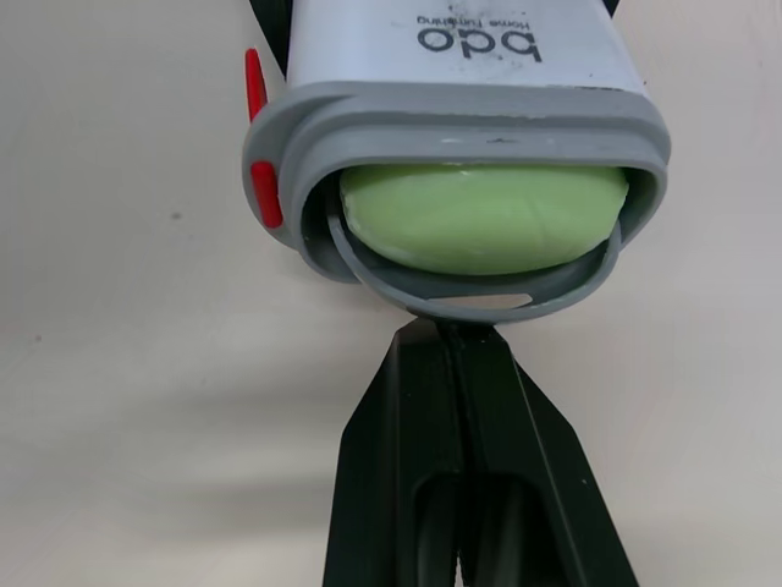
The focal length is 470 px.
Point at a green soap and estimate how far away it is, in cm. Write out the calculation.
Pixel: (441, 219)
Edges: (345, 217), (614, 221)
Span in the image = √((614 − 345)² + (221 − 217)²) = 269 px
True span ≈ 4.5 cm
Distance = focal length × true span / span in the image = 470 × 4.5 / 269 = 7.9 cm
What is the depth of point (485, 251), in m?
0.075
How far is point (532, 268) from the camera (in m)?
0.080
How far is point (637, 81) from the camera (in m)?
0.078
